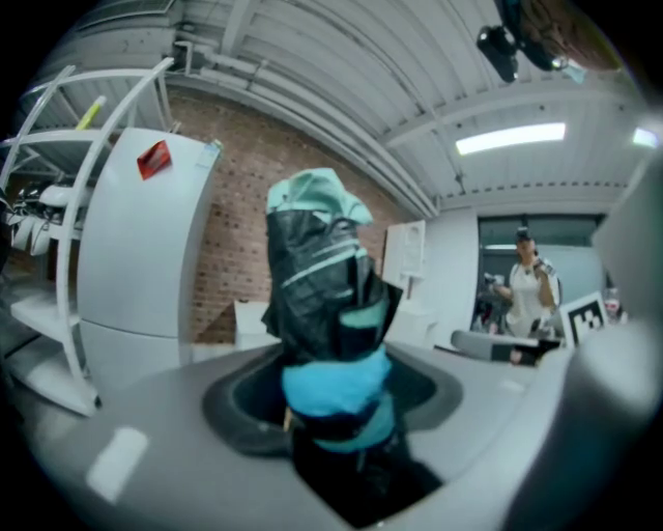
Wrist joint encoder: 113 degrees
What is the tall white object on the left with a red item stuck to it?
A refrigerator
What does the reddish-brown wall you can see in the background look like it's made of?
Brick
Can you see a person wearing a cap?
Yes
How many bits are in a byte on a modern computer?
Eight
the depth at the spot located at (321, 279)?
0.08 meters
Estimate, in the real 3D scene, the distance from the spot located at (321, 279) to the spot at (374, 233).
2.11 meters
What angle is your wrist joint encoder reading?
My wrist joint encoder reads 113 degrees.
